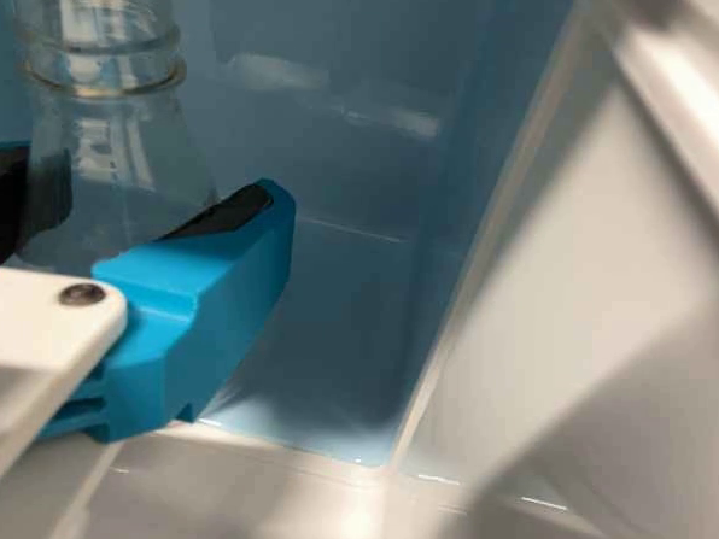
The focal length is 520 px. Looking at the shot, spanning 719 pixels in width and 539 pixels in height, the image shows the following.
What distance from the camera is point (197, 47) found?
0.736 ft

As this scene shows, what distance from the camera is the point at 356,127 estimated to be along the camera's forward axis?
23.5 centimetres

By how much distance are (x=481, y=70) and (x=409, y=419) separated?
4.95 inches

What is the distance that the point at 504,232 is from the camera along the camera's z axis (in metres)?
0.099

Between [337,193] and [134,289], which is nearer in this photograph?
[134,289]

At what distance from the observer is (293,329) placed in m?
0.215

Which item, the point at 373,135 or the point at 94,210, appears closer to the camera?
the point at 94,210

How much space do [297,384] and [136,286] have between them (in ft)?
0.420

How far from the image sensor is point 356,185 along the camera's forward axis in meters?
0.253

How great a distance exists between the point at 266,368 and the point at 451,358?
0.314 ft

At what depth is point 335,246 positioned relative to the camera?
25.6 cm

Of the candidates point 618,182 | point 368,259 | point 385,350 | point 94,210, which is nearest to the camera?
point 618,182

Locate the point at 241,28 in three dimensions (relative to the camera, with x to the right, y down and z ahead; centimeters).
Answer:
(-4.8, -10.0, 21.7)

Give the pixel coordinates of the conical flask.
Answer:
(105,57)

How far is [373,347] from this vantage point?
0.213 metres

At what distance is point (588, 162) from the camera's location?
6.7cm

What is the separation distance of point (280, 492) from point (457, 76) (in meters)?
0.169

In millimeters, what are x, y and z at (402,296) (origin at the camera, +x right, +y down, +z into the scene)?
(19, 12, 236)
